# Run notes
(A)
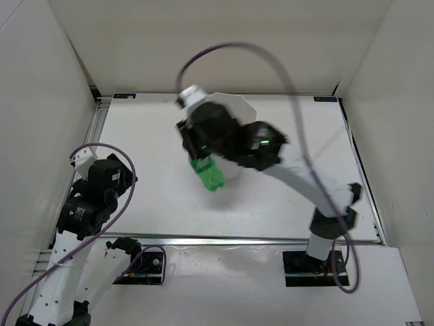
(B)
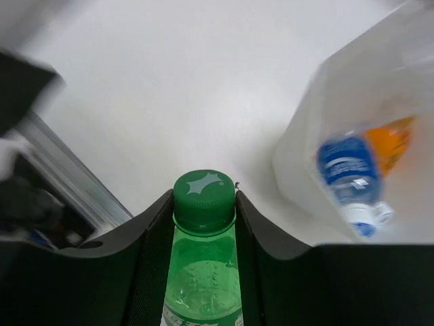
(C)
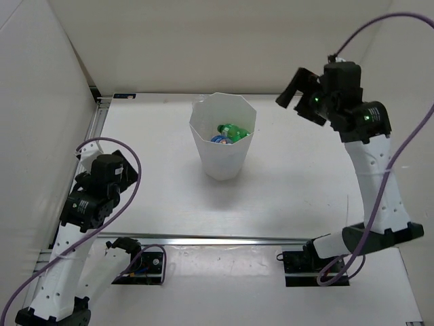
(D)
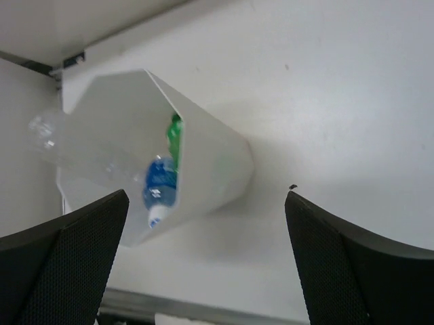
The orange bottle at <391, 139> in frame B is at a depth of 32.6 centimetres.
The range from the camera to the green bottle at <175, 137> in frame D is 41.6 centimetres.
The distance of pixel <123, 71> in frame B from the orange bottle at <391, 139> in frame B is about 46.5 centimetres.
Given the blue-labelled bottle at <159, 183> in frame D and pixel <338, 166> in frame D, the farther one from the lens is pixel <338, 166> in frame D.
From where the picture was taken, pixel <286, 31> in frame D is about 51.7 centimetres away.
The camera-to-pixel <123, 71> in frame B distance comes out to 51.2 centimetres.
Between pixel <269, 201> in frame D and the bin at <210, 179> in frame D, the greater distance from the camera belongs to pixel <269, 201> in frame D.
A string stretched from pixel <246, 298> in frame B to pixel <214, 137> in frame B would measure 41.6 centimetres.
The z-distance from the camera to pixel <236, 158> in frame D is 43.1 centimetres.
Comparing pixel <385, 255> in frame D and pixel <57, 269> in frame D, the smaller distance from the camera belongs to pixel <385, 255> in frame D.
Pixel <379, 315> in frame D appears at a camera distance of 6.7 centimetres.
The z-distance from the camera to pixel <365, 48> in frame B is 23.3 centimetres.
